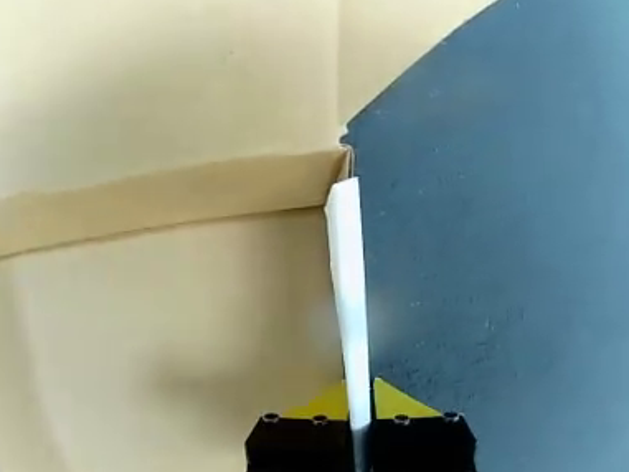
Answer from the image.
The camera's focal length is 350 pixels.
For this image, is the camera closer to the spot at (611,215) or not, when compared with the box floor at (139,370)?
A: No
B: Yes
A

Camera distance of the spot at (180,175)?
A: 96 mm
B: 45 mm
A

What distance separates the spot at (124,395) from the camera?
A: 97 mm
B: 50 mm
C: 26 mm
D: 188 mm
A

Estimate how far from the lens the spot at (118,388) is.
A: 195 mm
B: 783 mm
C: 391 mm
D: 97 mm
D

